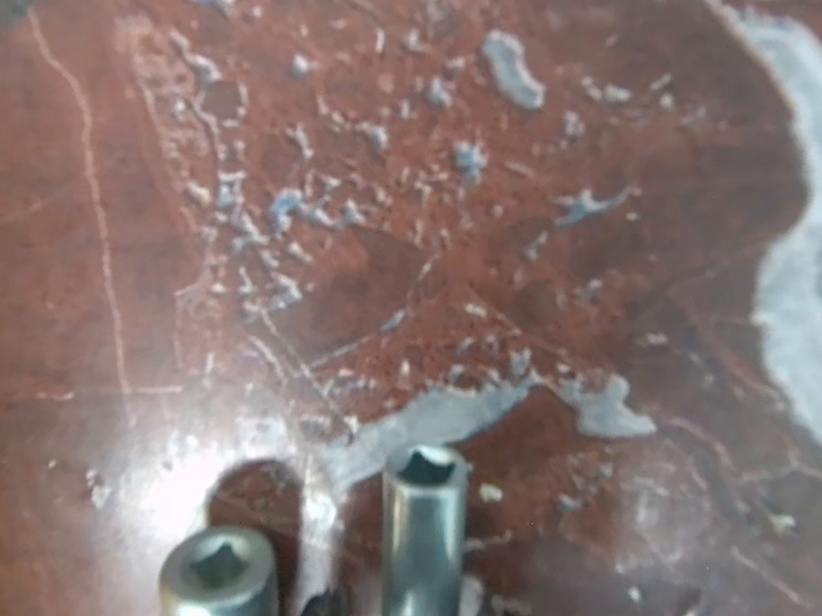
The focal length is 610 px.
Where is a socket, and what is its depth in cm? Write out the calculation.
Position in the image: (423, 610)
Edges: (381, 606), (459, 610)
Size in the image = √((459 − 381)² + (610 − 606)²) = 78 px
Physical size ≈ 1.2 cm
Depth = focal length × physical size / size in the image = 610 × 1.2 / 78 = 9.4 cm
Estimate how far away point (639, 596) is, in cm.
9.7
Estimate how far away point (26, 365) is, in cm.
9.6
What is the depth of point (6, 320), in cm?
9.4
